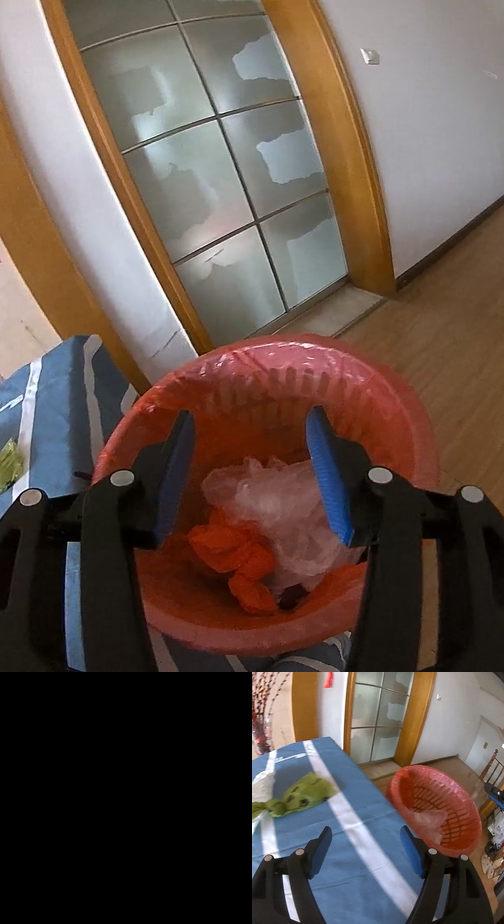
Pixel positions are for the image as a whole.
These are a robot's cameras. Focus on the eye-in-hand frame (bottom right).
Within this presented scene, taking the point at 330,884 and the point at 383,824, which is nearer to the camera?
the point at 330,884

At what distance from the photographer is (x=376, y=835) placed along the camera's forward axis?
161 mm

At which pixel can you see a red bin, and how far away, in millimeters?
[435,811], 357 millimeters

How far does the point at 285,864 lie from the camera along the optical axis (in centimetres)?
5.4

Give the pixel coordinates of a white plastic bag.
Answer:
[259,790]

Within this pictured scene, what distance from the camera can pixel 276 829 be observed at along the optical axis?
0.12 meters

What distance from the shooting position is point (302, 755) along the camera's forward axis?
26.9 cm

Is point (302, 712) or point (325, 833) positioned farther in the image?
point (302, 712)

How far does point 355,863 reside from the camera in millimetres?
129

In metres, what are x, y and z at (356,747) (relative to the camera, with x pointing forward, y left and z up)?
(1.290, 0.238, 0.589)

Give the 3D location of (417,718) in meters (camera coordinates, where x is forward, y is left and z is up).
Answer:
(1.171, -0.515, 0.965)

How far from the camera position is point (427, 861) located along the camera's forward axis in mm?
69

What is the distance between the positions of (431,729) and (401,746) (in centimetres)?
54.2

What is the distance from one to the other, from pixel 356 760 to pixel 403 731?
0.76m

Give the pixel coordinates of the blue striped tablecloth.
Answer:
[351, 866]

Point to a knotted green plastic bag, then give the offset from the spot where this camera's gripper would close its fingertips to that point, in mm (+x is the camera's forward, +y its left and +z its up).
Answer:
(289, 798), offset (26, 130, 35)

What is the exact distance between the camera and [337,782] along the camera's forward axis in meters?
0.22

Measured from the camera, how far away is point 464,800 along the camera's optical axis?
30.8cm

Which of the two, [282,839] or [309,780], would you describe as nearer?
[282,839]

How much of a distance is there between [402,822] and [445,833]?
289 millimetres

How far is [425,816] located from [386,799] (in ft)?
0.62
